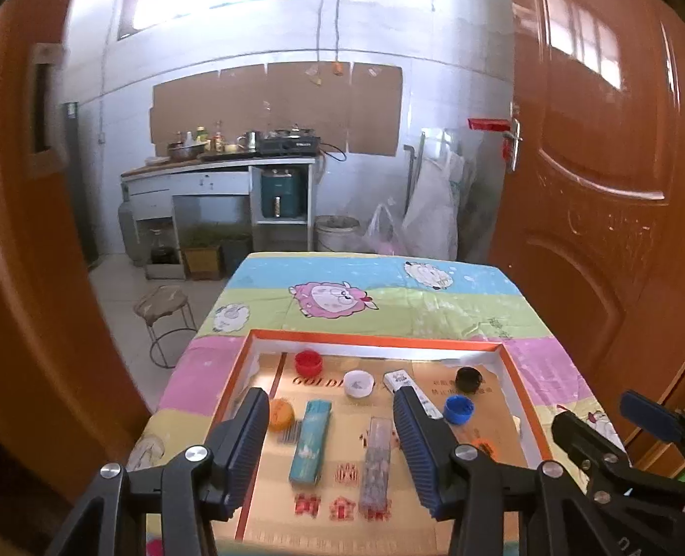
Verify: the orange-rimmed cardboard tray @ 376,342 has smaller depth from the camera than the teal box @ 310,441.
nope

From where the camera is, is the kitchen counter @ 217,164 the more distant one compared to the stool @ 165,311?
yep

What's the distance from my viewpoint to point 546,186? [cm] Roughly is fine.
72 cm

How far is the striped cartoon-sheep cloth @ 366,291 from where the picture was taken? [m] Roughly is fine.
0.49 m

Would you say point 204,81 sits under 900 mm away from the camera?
nope

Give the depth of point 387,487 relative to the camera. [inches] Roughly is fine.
8 in

